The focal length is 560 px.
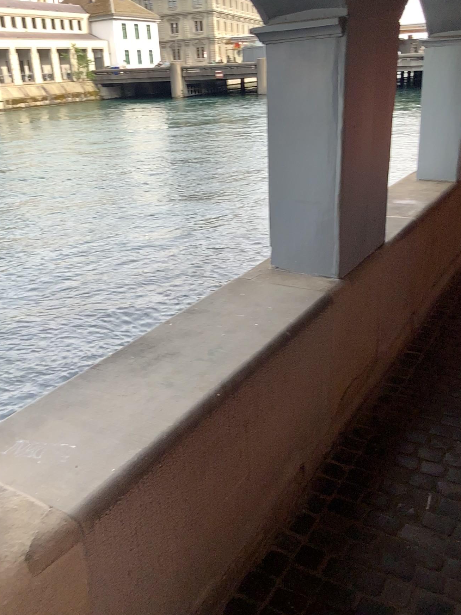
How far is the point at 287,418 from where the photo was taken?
1.86 metres

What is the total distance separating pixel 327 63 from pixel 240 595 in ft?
5.89

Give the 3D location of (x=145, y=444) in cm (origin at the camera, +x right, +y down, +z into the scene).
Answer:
(-20, 32, 131)

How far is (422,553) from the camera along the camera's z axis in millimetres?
1856

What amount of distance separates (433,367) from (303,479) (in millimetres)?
1208

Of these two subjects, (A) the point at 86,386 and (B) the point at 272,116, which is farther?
(B) the point at 272,116

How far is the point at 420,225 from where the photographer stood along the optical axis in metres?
2.87

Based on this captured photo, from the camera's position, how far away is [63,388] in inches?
63.5

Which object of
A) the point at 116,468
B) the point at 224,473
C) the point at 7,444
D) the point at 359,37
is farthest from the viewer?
the point at 359,37

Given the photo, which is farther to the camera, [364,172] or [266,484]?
[364,172]

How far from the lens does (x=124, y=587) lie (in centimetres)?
127

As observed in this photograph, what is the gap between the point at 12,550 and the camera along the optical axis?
41.1 inches

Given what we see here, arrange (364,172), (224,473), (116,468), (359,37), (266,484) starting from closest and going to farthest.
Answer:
(116,468)
(224,473)
(266,484)
(359,37)
(364,172)

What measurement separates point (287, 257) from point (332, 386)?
569 mm

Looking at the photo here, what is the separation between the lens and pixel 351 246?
89.4 inches

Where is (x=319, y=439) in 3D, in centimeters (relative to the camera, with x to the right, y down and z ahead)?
(34, 50, 217)

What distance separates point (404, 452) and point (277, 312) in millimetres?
876

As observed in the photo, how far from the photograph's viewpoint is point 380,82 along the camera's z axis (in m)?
2.11

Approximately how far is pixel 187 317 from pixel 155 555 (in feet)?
2.73

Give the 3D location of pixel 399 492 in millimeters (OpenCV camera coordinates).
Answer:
(624, 684, 2118)

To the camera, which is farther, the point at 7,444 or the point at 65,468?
the point at 7,444

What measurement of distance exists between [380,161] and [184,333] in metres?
1.10

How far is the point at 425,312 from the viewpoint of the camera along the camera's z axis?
126 inches
